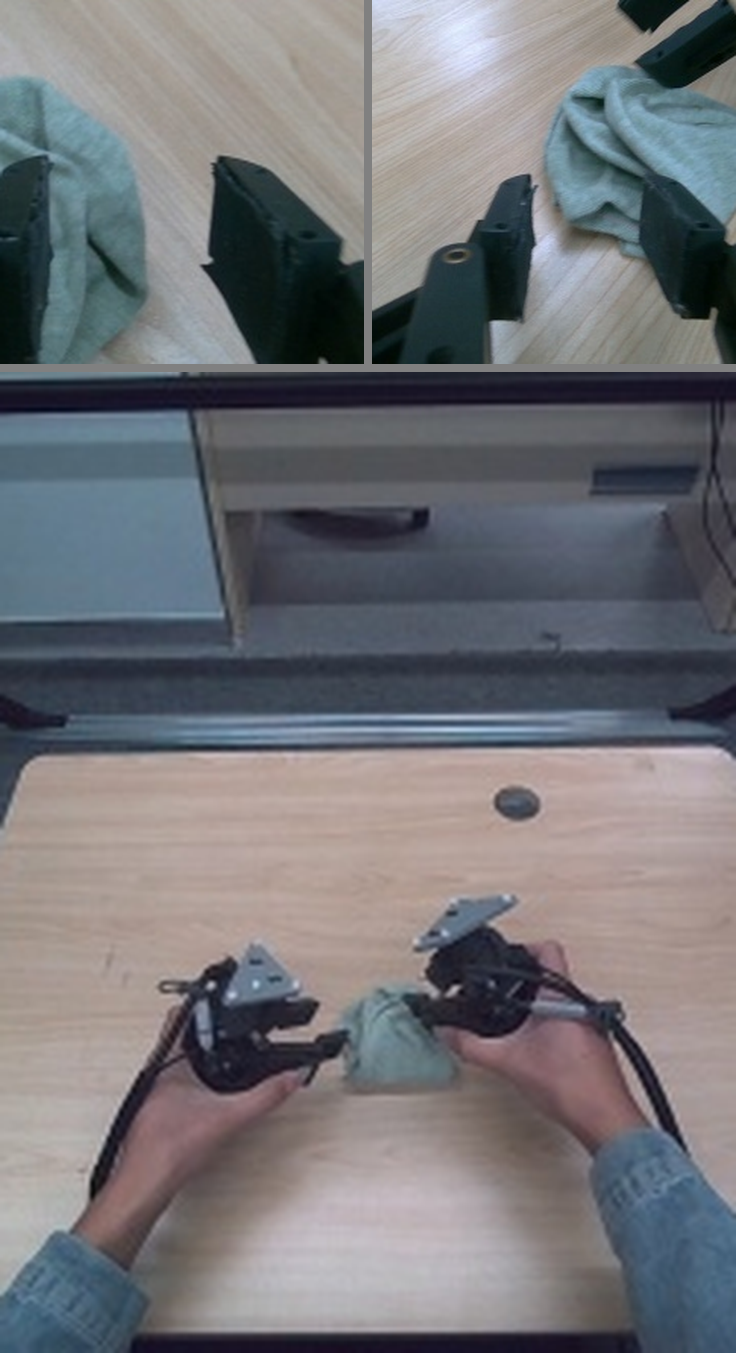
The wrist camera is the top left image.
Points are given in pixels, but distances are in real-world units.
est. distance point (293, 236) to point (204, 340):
76 millimeters
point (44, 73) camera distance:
158 millimeters
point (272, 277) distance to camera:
78 millimeters
